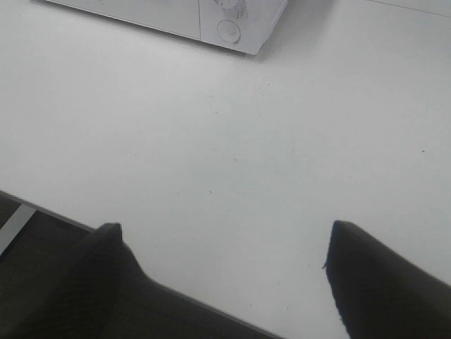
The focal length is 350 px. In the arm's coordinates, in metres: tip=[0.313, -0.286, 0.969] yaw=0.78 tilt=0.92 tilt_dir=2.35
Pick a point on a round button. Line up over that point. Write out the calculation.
Round button: pixel (228, 30)
Spot straight below the gripper: (217, 330)
Offset right in the image ≈ 0.013 m
Offset up in the image ≈ 0.385 m
Image right, in the arm's axes = (cos(yaw), sin(yaw)) = (cos(0.78), sin(0.78)) = (0.711, 0.703)
Image up, in the arm's axes = (-sin(yaw), cos(yaw)) = (-0.703, 0.711)
Move = offset right × image right + offset up × image up = 0.013 × (0.711, 0.703) + 0.385 × (-0.703, 0.711) = (-0.261, 0.283) m
Goal = tip + move = (0.313, -0.286) + (-0.261, 0.283) = (0.052, -0.003) m
Length of the move = √((-0.261)² + 0.283²) = 0.385 m
Lined up before the move (within 0.02 m)? 0.385 ≥ 0.02, so no
